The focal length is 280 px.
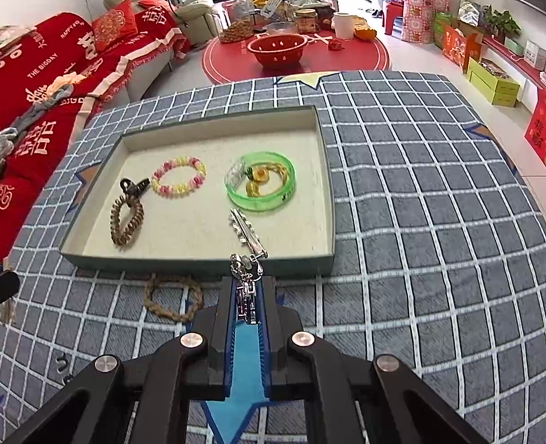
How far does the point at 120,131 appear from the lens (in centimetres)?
44.4

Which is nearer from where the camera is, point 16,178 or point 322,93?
point 322,93

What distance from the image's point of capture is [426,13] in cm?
157.9

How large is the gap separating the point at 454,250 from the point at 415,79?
0.344 meters

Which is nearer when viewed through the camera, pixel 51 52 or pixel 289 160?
pixel 289 160

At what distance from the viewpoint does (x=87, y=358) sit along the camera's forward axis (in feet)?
0.666

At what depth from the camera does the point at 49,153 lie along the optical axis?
2.560 ft

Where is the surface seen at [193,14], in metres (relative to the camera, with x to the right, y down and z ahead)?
(-0.627, -1.776, 1.818)

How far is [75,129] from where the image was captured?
89.9cm

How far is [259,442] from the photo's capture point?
0.157 meters

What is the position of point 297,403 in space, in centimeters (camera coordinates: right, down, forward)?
(2.1, 13.3, 17.3)

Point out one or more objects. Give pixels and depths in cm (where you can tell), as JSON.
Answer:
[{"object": "pink-yellow bead bracelet", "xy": [179, 176]}, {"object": "green bangle", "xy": [260, 180]}, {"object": "woven rope bracelet", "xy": [172, 296]}, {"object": "brown coil tie", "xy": [125, 221]}, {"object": "shallow tray", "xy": [330, 197], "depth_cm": 24.3}, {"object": "silver rhinestone clip", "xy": [247, 278], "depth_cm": 12.3}]

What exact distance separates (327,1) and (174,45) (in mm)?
1428

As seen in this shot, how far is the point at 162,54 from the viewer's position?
66.34 inches

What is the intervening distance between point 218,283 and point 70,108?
1.192 metres

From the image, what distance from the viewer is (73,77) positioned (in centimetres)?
107.0

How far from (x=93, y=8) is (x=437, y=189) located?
3273 mm

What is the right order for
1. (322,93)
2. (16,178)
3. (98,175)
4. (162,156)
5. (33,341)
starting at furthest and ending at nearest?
(16,178)
(322,93)
(162,156)
(98,175)
(33,341)
